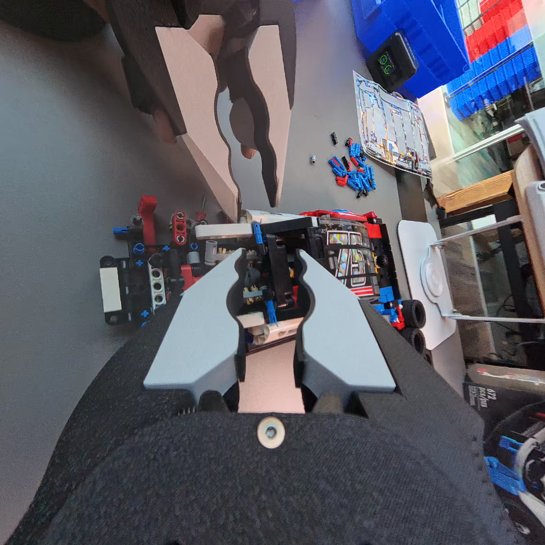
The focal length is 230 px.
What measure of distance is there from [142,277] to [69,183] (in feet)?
0.245

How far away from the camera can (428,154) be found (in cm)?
45.5

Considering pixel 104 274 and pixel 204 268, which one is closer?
pixel 104 274

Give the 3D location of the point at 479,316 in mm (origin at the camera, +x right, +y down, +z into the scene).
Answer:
(2548, 536, 2813)

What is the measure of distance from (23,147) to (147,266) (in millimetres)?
96

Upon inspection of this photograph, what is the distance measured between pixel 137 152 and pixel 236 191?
8.7cm

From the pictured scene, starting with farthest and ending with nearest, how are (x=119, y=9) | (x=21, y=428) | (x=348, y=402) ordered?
(x=21, y=428) > (x=119, y=9) > (x=348, y=402)

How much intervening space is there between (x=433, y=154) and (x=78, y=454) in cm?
65.2

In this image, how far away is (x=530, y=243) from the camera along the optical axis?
29.8cm

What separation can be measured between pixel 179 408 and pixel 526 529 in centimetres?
58.4

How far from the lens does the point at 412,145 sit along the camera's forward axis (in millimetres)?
431

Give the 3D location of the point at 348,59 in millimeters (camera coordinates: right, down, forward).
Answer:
(131, -364, 391)

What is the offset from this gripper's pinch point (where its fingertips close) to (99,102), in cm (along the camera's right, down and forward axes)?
(-12.1, -10.4, 0.7)

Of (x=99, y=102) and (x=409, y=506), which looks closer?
(x=409, y=506)

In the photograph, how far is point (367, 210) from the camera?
0.347m

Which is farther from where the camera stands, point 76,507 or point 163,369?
point 163,369

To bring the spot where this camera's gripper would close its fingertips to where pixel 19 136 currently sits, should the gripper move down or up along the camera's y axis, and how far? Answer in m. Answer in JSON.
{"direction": "up", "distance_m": 0.065}

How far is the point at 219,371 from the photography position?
6.7 centimetres

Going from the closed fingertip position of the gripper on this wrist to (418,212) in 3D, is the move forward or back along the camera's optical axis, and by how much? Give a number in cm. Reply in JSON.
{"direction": "forward", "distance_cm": 30.6}

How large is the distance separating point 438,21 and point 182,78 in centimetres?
54.9

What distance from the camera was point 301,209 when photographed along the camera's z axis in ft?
0.862

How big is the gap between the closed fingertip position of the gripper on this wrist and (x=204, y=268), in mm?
48

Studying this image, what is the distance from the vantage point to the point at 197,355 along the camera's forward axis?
0.070 meters

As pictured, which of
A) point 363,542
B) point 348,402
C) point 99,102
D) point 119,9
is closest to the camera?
point 363,542

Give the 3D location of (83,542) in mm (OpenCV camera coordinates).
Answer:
(-30, 43, 36)

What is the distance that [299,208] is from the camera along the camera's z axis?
26.2 centimetres

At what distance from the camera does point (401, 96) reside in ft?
1.518
